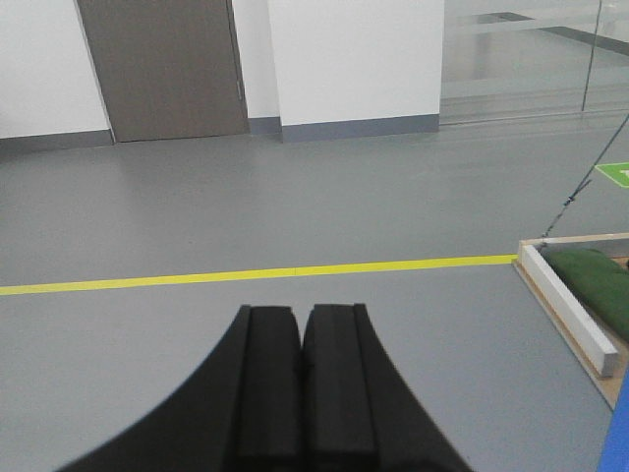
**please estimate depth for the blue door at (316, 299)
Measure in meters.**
There isn't a blue door in this view.

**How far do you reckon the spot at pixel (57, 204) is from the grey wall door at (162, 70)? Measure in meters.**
They're about 1.09 metres apart.

